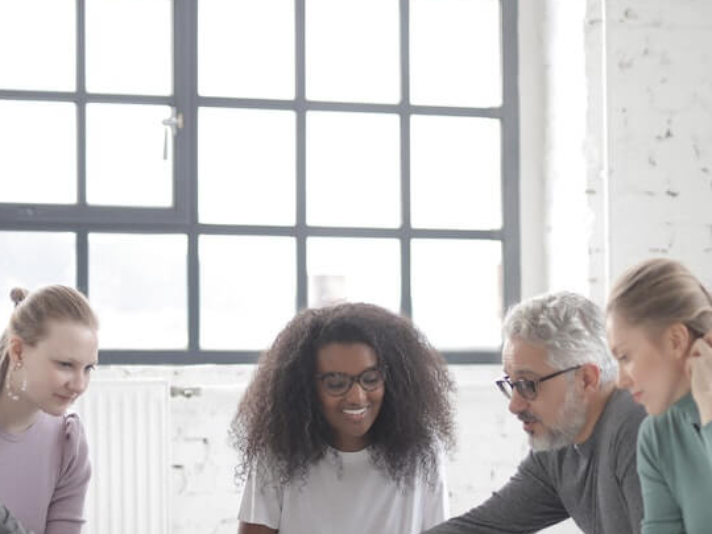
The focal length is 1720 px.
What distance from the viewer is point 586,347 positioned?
329 centimetres

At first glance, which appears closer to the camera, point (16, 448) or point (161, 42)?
point (16, 448)

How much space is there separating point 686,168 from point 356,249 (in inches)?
45.0

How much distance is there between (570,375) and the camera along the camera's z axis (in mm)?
3271

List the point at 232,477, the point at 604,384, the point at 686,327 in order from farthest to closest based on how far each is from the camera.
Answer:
the point at 232,477 → the point at 604,384 → the point at 686,327

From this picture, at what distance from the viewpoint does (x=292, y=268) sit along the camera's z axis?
579 cm

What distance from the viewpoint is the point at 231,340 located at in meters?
5.68

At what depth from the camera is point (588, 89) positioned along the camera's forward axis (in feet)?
19.0

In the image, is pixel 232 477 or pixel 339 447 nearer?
pixel 339 447

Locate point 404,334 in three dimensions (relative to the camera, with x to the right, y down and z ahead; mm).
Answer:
(100, 141, 3589)

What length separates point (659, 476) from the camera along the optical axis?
9.59 ft

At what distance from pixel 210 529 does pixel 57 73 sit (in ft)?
5.02

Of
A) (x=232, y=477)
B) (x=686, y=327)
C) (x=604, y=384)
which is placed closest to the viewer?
(x=686, y=327)

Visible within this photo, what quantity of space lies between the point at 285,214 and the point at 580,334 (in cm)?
262

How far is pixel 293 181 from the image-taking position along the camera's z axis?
5817mm

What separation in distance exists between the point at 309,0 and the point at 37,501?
2.78 m

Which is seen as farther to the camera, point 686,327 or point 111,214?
point 111,214

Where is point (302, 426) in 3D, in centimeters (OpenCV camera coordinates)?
(-11, 33, 354)

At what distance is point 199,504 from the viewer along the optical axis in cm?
541

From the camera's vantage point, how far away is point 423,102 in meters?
6.00

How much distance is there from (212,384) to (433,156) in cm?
114

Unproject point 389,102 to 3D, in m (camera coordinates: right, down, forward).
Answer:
(0.12, -0.56, 5.96)

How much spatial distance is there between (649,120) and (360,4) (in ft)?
3.46
